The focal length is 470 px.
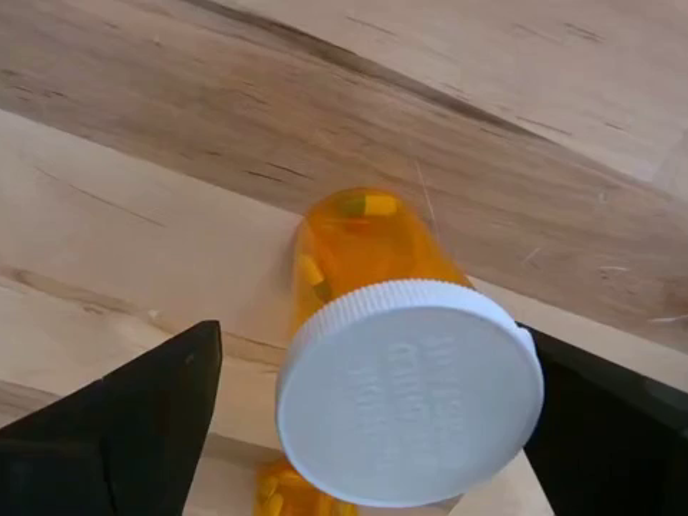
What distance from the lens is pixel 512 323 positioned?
0.07 metres

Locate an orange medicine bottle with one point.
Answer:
(374, 251)

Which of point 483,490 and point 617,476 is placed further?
point 483,490

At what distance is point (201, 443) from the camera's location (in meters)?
0.09

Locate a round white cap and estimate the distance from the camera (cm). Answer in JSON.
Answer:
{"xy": [409, 387], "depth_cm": 7.5}

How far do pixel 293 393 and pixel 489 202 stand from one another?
86mm

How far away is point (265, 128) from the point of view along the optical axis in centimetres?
12.0

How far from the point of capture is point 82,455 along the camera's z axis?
5.3cm

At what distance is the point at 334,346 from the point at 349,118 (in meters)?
0.07

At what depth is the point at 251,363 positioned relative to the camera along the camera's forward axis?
151 millimetres

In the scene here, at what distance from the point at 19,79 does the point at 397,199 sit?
0.10m

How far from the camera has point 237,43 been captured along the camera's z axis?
111 mm

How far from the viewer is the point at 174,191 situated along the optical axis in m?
0.12

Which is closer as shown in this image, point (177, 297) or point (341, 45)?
point (341, 45)

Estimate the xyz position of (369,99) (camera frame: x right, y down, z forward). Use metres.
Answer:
(0.006, -0.040, 0.119)

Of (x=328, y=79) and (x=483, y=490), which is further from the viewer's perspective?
(x=483, y=490)

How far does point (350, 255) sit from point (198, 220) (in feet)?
0.16

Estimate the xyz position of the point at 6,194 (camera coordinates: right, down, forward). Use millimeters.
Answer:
(-91, -17, 121)

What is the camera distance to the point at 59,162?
0.389ft
